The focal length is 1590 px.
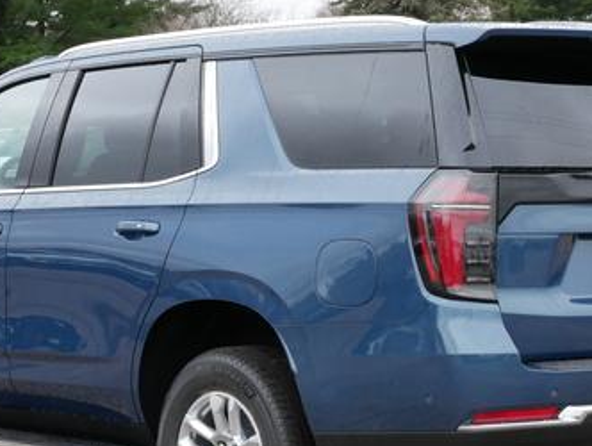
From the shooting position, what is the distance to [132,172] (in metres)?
6.26

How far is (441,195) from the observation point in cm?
511

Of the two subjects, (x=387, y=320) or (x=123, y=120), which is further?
(x=123, y=120)

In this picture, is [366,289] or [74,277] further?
[74,277]

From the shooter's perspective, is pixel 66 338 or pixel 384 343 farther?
pixel 66 338

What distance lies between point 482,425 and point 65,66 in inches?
106

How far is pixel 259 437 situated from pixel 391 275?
816 mm

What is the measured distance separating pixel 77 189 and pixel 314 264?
1468 mm

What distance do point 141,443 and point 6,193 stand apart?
1294 millimetres

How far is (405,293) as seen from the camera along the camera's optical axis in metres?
5.11

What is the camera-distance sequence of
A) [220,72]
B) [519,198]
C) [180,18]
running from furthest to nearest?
[180,18]
[220,72]
[519,198]

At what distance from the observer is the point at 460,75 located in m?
5.30

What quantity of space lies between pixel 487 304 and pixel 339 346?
526 mm

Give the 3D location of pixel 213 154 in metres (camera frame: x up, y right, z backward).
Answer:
(0.26, -0.31, -5.95)

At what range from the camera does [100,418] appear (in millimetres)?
6299

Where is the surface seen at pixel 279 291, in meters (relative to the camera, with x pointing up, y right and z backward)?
(-0.23, -0.06, -5.44)

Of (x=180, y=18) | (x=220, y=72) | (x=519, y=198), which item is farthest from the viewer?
(x=180, y=18)

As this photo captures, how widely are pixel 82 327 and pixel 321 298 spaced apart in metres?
1.34

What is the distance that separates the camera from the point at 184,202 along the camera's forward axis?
5.93 m

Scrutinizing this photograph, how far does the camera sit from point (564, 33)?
5.36 meters

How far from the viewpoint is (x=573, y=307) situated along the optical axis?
517 centimetres

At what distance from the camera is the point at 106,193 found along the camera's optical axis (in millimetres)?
6295

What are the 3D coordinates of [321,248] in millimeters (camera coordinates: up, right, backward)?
(-87, 87, -5336)
